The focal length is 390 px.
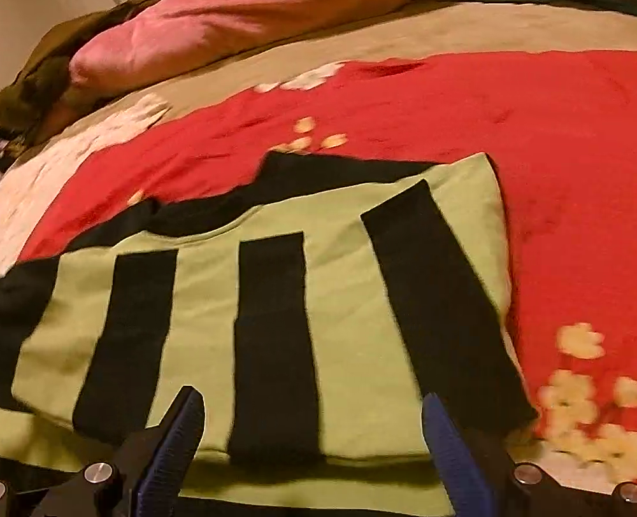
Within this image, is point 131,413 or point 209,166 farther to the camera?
point 209,166

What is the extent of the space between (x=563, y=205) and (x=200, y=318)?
239 millimetres

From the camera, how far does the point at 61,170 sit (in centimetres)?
59.0

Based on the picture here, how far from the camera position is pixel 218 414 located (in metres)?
0.175

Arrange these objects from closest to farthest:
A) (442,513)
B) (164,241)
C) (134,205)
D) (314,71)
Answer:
(442,513), (164,241), (134,205), (314,71)

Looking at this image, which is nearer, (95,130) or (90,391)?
(90,391)

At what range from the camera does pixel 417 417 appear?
146 mm

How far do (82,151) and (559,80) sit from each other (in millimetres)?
738

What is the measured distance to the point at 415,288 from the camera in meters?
0.192

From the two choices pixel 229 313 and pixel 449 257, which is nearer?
pixel 449 257

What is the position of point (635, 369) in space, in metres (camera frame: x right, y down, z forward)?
(0.153, 0.048, 0.136)

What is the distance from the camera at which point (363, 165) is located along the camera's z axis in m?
0.279

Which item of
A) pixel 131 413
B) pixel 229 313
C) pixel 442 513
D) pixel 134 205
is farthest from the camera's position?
pixel 134 205

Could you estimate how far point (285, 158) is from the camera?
0.987 feet

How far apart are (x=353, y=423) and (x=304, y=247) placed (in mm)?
122

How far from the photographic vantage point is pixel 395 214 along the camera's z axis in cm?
23.5

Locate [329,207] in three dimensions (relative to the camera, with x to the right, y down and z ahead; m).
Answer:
(0.007, -0.034, 0.263)

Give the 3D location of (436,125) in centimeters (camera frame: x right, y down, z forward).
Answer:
(9.5, -11.0, 29.7)

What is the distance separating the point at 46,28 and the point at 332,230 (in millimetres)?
3296

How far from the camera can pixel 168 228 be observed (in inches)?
12.14

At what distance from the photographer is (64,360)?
0.206m

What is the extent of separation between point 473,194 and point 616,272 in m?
0.098

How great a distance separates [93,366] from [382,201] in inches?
8.37
